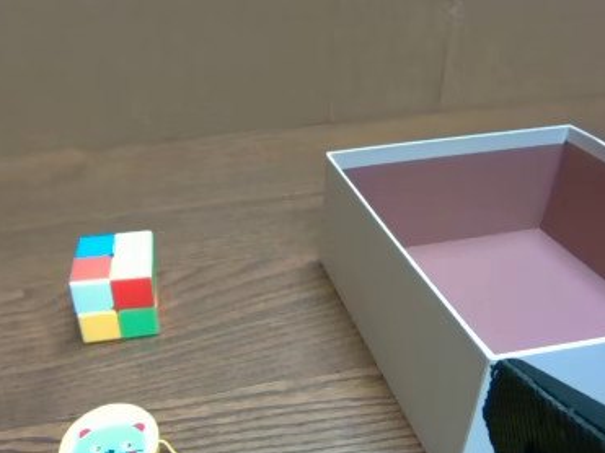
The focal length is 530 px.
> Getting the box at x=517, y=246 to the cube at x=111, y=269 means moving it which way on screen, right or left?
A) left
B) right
A
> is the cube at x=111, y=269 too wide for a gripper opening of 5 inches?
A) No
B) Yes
A
